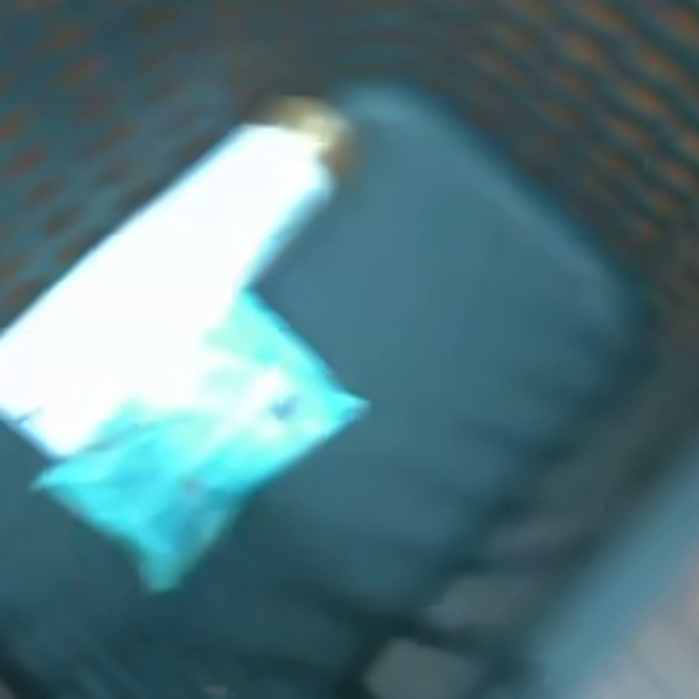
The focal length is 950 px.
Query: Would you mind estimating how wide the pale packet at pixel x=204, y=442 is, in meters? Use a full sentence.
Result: From the image, the width of the pale packet at pixel x=204, y=442 is estimated at 0.077 meters.
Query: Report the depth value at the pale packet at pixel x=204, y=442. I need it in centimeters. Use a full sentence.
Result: Seen from the camera, the pale packet at pixel x=204, y=442 lies at a depth of 46.6 centimeters.
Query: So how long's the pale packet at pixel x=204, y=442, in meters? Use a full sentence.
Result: At full length, the pale packet at pixel x=204, y=442 measures close to 0.133 meters.
